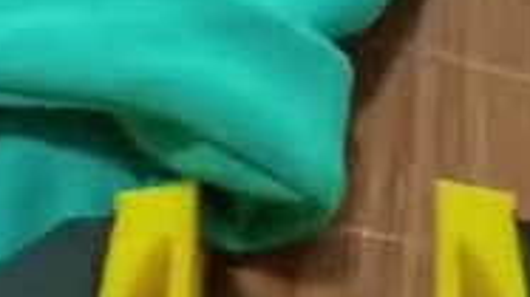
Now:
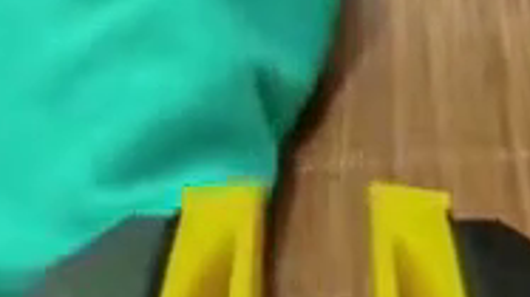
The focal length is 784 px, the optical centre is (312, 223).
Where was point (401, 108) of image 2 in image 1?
[433, 6]
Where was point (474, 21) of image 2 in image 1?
out of view
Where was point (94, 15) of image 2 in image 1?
out of view
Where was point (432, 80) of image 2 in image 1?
out of view
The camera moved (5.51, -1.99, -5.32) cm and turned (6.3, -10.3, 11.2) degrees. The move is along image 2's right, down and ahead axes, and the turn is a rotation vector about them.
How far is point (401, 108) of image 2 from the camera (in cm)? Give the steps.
Match in image 1: (433, 6)
Lens distortion: too large to triangulate
Estimated depth ≈ 40.2 cm
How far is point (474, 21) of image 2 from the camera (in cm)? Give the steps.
Match in image 1: out of view, so can't triangulate
Estimated depth ≈ 43.0 cm
